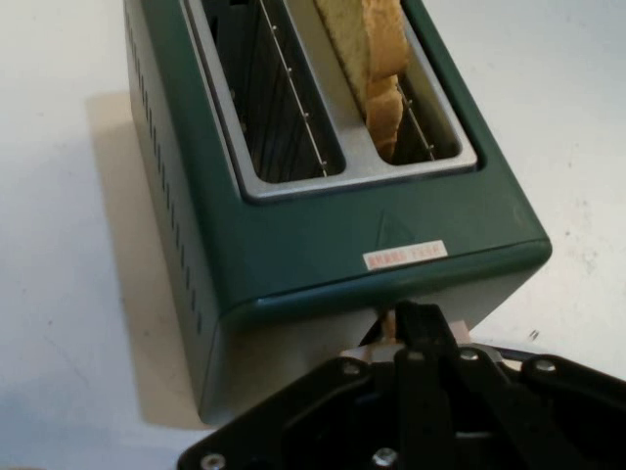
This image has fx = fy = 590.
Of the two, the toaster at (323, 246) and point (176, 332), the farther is point (176, 332).
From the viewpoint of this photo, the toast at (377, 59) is 206 mm away.
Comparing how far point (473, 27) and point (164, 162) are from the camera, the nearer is point (164, 162).
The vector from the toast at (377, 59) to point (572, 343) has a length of 258 mm.
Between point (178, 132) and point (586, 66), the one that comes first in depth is point (178, 132).
